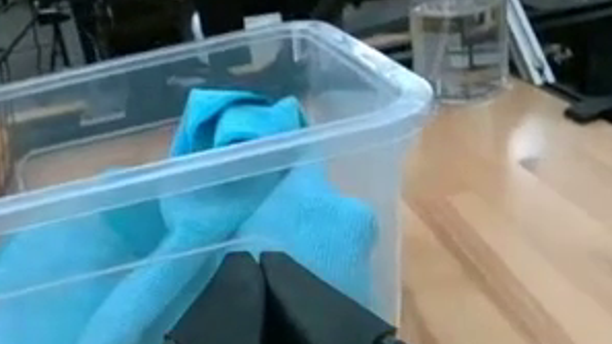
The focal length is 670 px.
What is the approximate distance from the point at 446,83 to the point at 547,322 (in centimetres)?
33.4

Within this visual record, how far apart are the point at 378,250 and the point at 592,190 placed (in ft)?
0.866

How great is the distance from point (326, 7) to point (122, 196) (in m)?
0.528

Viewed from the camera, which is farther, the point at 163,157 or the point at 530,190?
the point at 530,190

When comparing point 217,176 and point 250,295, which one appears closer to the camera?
point 250,295

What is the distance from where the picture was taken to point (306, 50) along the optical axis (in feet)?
1.249

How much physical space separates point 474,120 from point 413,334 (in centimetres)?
30.2

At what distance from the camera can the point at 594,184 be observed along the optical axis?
48.6cm

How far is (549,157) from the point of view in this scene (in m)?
0.535

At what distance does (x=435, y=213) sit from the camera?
476 mm

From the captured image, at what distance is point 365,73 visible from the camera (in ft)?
0.971

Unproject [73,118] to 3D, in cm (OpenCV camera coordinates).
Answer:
(-13.7, -3.2, 37.6)

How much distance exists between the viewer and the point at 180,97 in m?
0.387

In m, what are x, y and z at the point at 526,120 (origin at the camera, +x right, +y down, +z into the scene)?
(0.183, -0.044, 0.604)

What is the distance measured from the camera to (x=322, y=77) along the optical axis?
358 mm

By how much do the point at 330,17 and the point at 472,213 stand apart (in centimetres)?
32.1

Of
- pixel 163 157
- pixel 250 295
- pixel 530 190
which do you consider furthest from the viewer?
pixel 530 190

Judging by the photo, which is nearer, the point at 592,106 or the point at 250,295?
the point at 250,295

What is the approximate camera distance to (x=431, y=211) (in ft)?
1.576

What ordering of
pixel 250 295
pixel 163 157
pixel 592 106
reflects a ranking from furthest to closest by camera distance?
pixel 592 106 > pixel 163 157 > pixel 250 295

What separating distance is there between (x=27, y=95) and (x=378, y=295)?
0.746ft

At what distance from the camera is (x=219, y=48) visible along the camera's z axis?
1.259 feet

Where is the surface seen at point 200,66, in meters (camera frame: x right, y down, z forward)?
(-0.062, -0.061, 0.384)
